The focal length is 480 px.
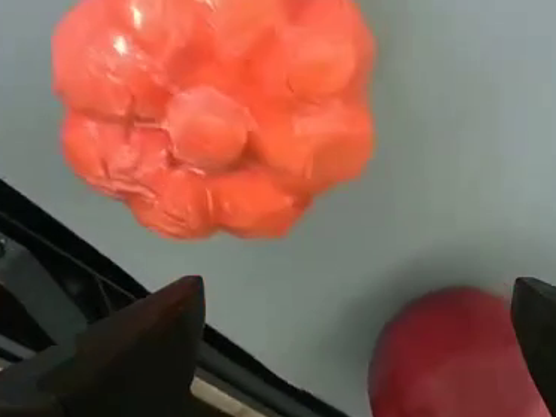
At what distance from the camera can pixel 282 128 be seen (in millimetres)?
99

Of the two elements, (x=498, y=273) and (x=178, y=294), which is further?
(x=498, y=273)

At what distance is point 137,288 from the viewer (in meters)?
0.186

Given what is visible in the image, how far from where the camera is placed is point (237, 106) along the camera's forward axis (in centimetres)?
9.7

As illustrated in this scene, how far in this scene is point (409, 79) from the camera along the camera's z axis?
0.143 meters

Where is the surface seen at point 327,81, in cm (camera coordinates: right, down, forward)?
(1.0, -2.5, 9.6)

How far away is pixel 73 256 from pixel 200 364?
0.236ft

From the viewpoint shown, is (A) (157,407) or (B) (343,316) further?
(B) (343,316)

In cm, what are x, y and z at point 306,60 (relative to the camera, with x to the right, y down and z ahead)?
(0.6, -2.9, 9.5)

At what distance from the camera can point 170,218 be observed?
4.48 inches

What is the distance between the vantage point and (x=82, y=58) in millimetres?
100

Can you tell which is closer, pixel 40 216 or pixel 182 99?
pixel 182 99

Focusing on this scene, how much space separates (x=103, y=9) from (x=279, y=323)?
5.57 inches

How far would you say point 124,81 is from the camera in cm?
9.8

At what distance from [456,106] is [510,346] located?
77 mm

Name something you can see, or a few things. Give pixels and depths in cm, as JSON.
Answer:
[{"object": "bumpy orange-red fruit", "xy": [210, 82], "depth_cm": 9.6}, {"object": "red apple", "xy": [455, 379], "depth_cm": 14.6}]

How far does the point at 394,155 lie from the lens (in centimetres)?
15.9

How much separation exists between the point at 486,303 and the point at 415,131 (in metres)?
0.064
